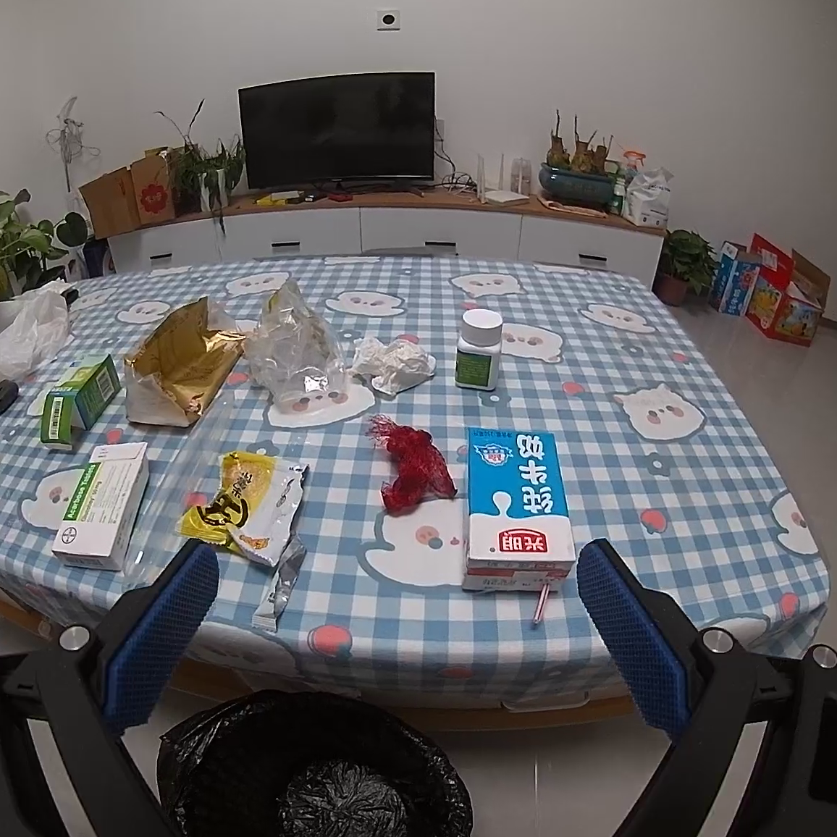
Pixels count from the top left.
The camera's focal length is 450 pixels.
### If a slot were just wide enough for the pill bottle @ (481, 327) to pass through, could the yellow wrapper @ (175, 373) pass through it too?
no

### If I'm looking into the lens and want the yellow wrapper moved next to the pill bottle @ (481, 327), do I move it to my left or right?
left

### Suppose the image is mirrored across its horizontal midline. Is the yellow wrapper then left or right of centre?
left

